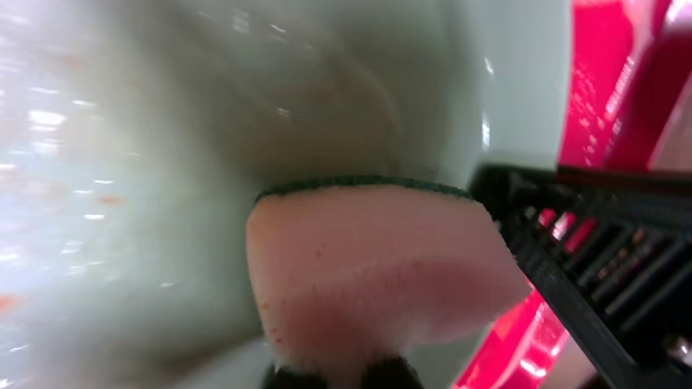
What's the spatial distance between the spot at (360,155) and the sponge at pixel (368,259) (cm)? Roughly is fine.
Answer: My estimate is 3 centimetres.
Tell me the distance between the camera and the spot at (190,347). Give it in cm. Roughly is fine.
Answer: Roughly 8 centimetres from the viewpoint.
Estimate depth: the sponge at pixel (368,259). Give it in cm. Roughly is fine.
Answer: That's 6 centimetres.
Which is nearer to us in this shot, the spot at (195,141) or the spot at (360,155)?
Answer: That's the spot at (195,141).
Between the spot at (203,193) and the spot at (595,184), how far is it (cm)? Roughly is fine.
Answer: My estimate is 10 centimetres.
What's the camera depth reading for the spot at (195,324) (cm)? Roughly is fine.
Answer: Approximately 8 centimetres.
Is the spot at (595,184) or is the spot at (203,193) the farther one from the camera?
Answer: The farther one is the spot at (595,184).
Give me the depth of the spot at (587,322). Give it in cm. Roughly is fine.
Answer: Roughly 10 centimetres from the viewpoint.
